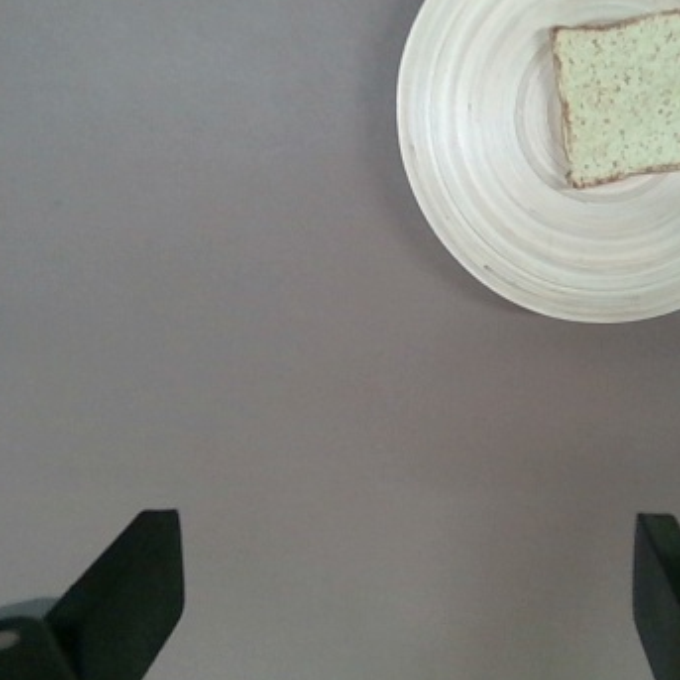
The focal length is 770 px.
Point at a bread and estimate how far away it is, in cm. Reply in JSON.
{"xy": [657, 98], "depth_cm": 54.2}
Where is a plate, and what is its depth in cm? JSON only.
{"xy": [490, 181], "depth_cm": 56.9}
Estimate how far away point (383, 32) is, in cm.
57.2
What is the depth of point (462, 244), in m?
0.561
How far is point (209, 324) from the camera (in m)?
0.616
